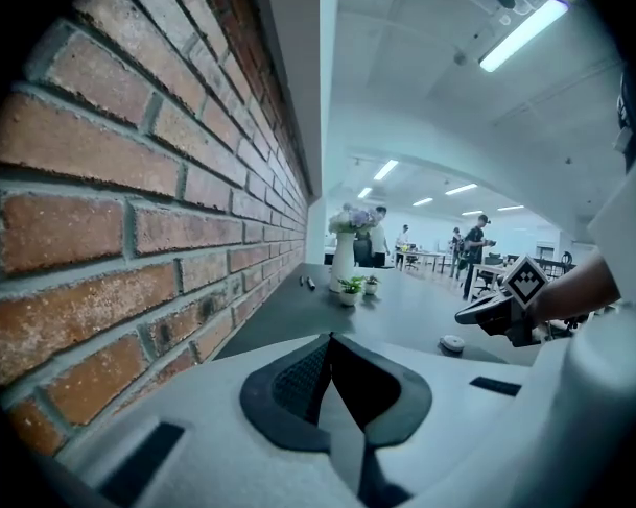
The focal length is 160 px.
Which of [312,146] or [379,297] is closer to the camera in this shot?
[379,297]

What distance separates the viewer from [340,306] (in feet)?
1.59

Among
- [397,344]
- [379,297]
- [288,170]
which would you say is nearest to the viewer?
[397,344]

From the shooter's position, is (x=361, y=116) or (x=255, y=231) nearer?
(x=255, y=231)

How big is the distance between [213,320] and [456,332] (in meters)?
0.55

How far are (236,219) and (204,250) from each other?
0.11 m

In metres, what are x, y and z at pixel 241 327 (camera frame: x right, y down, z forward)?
(-0.177, 0.168, 0.327)

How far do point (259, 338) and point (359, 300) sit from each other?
0.36 metres

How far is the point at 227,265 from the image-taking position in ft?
0.91

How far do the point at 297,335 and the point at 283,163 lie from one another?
61.5 cm

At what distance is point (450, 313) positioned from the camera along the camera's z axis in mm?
411

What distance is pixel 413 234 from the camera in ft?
13.41

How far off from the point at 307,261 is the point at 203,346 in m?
1.51

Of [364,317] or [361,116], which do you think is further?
[361,116]

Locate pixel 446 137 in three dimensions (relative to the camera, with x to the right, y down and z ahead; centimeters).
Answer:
(186.3, -173.6, 159.4)

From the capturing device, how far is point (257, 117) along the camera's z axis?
0.30m

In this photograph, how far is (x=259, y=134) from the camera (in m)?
0.34

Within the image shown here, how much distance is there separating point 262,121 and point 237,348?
1.751 feet

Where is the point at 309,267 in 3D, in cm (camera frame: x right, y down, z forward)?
(-5.7, 9.2, 106.5)

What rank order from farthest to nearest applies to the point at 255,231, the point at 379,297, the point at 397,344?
the point at 379,297
the point at 255,231
the point at 397,344

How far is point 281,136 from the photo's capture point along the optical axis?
1.627 ft

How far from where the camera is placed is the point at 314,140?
651mm

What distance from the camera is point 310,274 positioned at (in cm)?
86.7
